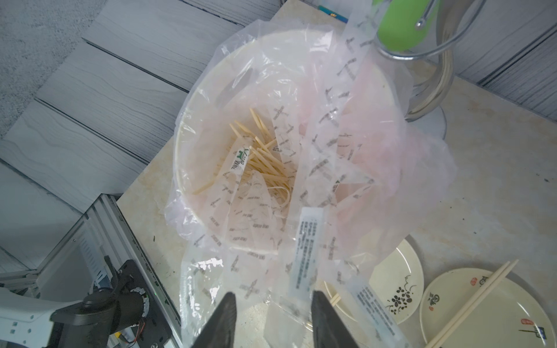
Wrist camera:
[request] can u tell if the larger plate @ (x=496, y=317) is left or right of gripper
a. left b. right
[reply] b.
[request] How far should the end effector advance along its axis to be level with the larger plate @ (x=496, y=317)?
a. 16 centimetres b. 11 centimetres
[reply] b.
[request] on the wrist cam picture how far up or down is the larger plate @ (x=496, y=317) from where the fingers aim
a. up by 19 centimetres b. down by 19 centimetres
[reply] b.
